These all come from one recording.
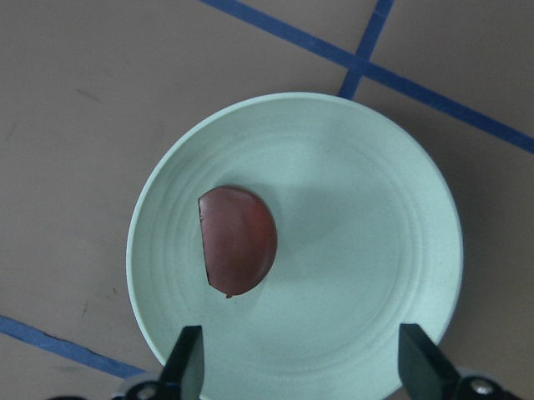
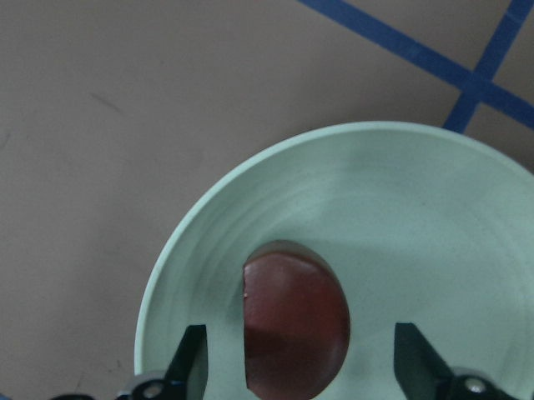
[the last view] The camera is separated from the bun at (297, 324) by 15.4 centimetres.
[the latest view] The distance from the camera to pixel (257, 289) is 15.7 centimetres.
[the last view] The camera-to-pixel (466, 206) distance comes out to 17.4 centimetres.
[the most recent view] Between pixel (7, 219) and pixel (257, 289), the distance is 12.4 centimetres.
